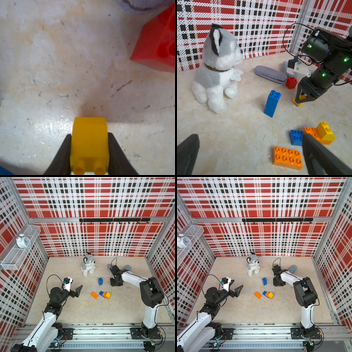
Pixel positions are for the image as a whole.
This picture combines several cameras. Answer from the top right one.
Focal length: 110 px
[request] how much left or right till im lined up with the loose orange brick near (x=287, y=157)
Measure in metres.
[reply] I'd say 0.090m right.
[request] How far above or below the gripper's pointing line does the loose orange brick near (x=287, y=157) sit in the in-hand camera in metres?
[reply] Move 0.182m down.
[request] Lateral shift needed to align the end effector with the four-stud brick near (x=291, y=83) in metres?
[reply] Maybe 0.183m right.
